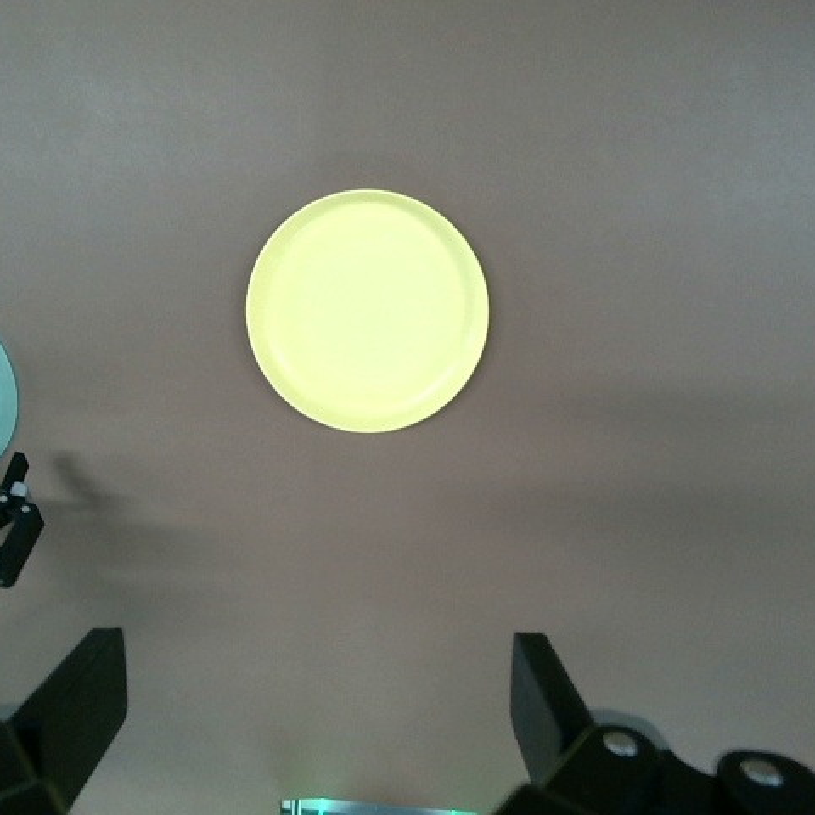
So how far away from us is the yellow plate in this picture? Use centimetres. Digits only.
51.6

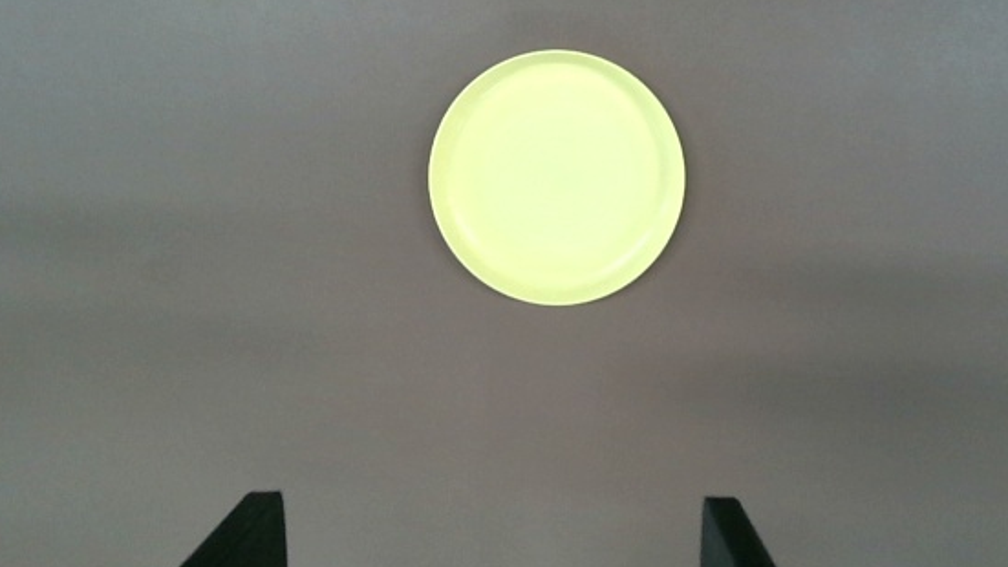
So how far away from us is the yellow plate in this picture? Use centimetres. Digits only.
52.5

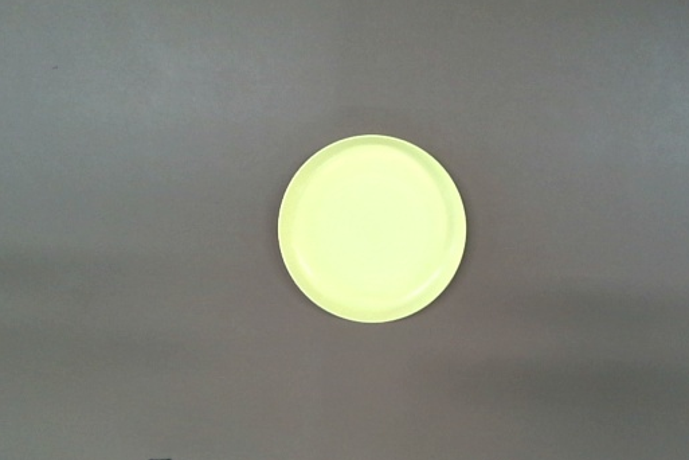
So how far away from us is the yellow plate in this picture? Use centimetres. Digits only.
52.5

